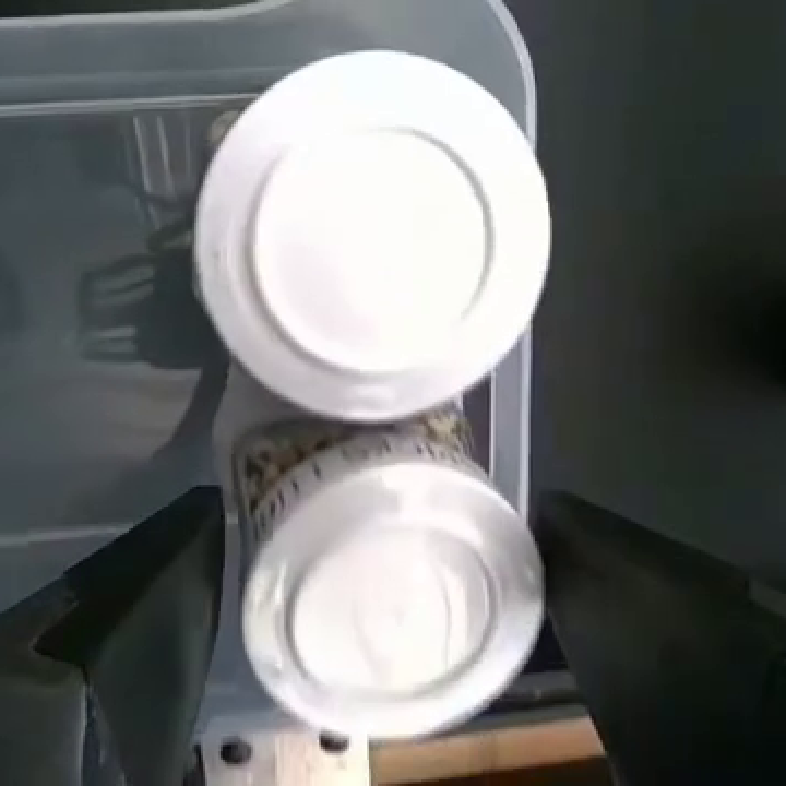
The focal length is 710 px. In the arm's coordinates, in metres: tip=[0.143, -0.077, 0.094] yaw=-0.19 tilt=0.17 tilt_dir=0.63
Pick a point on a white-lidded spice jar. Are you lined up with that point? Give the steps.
White-lidded spice jar: at (374, 601)
Going straight down, the gripper lands at: (387, 516)
Gap right in the picture ≈ -0.005 m
Gap up in the picture ≈ -0.006 m
Picture right, in the arm's axes = (cos(yaw), sin(yaw)) = (cos(-0.19), sin(-0.19)) = (0.982, -0.189)
Picture up, in the arm's axes = (-sin(yaw), cos(yaw)) = (0.189, 0.982)
Move = gap right × picture right + gap up × picture up = -0.005 × (0.982, -0.189) + (-0.006) × (0.189, 0.982) = (-0.006, -0.005) m
Goal = tip + move = (0.143, -0.077) + (-0.006, -0.005) = (0.137, -0.082) m
Length of the move = √((-0.006)² + (-0.005)²) = 0.008 m
Lined up (within 0.02 m)? 0.008 < 0.02, so yes
